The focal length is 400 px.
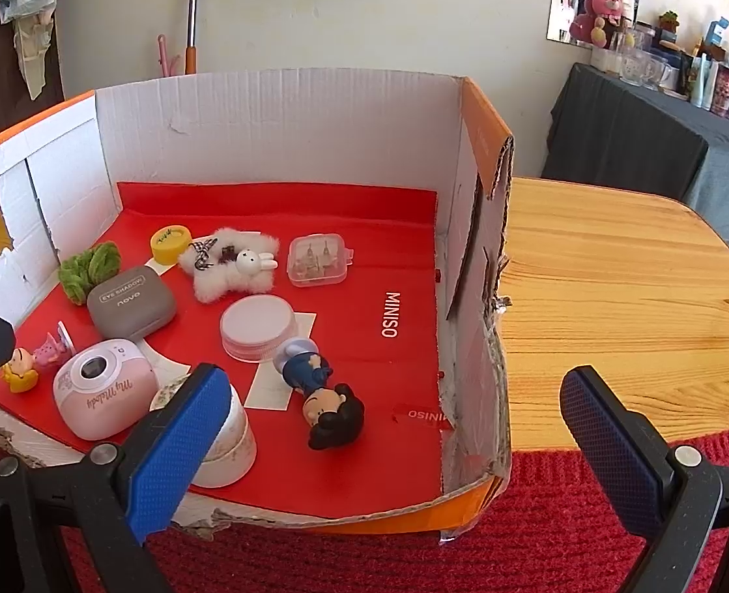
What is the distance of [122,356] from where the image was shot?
15.5 centimetres

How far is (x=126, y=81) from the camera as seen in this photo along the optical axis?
43.10 inches

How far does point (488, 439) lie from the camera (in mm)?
109

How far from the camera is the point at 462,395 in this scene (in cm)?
16.1

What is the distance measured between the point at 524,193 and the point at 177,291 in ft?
0.983

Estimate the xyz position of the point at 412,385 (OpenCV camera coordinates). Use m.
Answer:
(0.021, 0.040, 0.176)

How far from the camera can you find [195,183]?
0.275 m

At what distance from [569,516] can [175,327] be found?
0.211 m

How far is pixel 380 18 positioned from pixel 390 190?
974 mm

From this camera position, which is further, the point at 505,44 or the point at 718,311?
the point at 505,44

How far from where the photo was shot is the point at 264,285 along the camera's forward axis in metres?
0.226

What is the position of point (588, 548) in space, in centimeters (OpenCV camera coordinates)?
(8.3, 10.1, 11.6)

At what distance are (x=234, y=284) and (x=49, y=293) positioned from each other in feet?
0.480

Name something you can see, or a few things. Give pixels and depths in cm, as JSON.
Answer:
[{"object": "red knitted mat", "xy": [397, 588], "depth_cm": 11.4}]

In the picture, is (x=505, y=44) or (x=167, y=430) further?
(x=505, y=44)

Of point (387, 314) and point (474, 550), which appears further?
point (387, 314)

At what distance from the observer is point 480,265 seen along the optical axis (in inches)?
6.37

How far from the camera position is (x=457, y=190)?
232 millimetres
